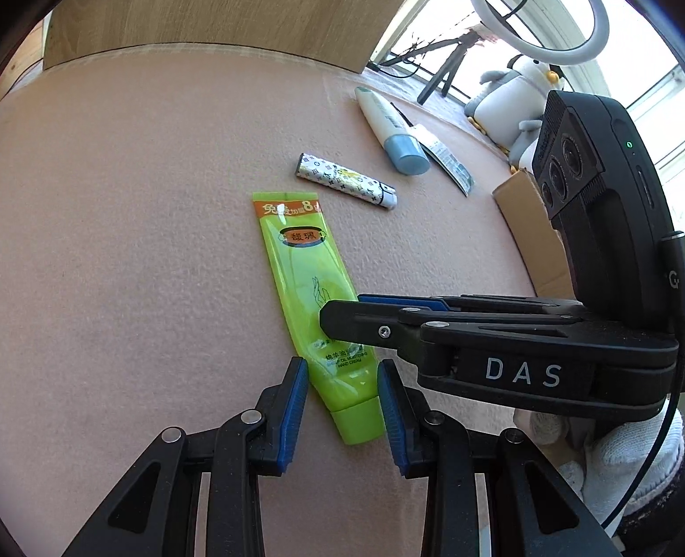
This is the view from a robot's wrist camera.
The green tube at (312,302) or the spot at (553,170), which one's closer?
the spot at (553,170)
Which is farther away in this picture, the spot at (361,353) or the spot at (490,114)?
the spot at (490,114)
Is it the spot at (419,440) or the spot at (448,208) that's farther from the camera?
the spot at (448,208)
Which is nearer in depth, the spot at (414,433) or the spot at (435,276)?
the spot at (414,433)
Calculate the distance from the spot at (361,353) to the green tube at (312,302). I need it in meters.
0.036 m
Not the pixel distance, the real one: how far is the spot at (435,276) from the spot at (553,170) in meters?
0.145 m
